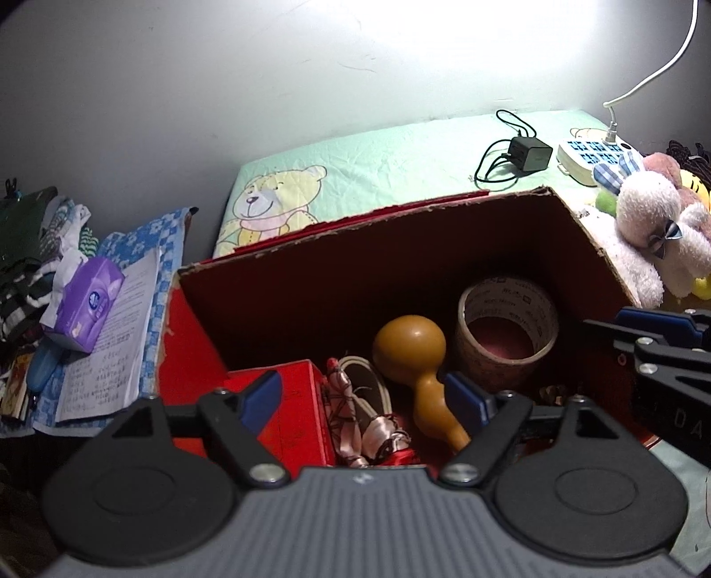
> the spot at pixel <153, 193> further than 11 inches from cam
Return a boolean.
true
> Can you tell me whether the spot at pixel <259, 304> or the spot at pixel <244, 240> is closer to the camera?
The spot at pixel <259, 304> is nearer the lens.
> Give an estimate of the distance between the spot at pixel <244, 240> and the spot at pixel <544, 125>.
They're about 23.2 inches apart.
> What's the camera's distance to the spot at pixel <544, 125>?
About 20.5 inches from the camera.
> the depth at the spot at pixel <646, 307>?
Looks like 8.7 inches.
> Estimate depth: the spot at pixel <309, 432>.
Somewhere near 8.5 inches.
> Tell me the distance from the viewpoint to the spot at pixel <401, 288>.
It's about 10.6 inches away.
